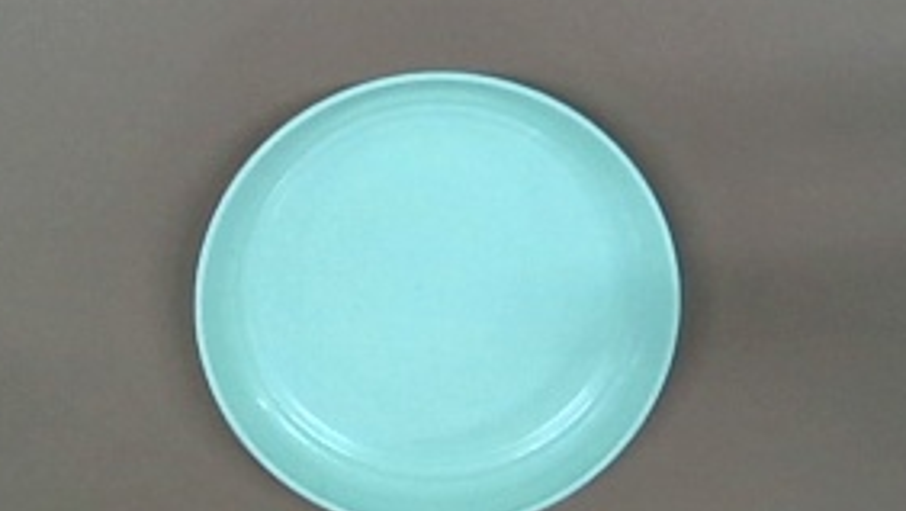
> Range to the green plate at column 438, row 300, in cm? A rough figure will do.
53 centimetres
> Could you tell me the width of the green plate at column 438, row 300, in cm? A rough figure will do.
20 centimetres
